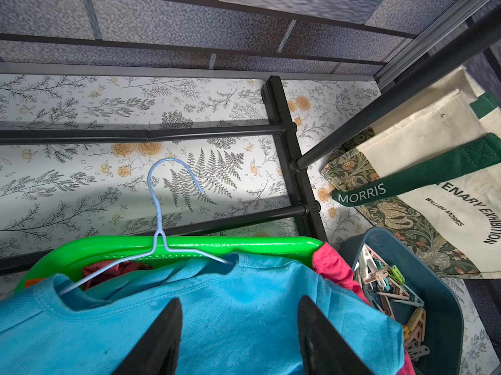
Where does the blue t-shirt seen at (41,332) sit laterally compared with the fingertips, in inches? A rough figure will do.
6in to the left
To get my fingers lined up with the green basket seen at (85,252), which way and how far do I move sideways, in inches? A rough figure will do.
6in to the left
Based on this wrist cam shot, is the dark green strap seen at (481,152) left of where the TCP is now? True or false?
False
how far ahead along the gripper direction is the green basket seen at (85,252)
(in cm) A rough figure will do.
10cm
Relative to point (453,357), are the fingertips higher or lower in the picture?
Higher
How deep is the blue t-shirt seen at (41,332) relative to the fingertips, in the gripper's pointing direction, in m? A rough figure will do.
0.04m
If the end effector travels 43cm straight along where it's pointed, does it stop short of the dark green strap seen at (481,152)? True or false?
False
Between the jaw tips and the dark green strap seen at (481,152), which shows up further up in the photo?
The dark green strap seen at (481,152)
